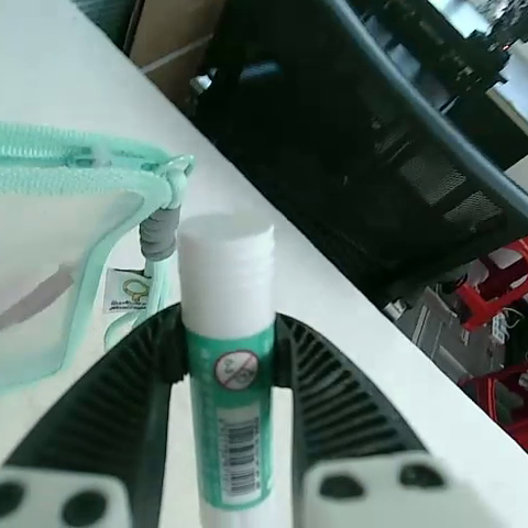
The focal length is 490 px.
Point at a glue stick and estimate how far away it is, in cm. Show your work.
Location: (228, 363)
Endpoints: (190, 372), (271, 370)
Size in pixels = sqrt((271 - 190)^2 + (372 - 370)^2) = 81 px
Physical size: about 2.0 cm
Distance from the camera = focal length * physical size / size in pixels = 490 * 2.0 / 81 = 12.1 cm
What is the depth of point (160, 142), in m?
0.542
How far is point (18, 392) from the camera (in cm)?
33.2
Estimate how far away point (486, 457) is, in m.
0.534
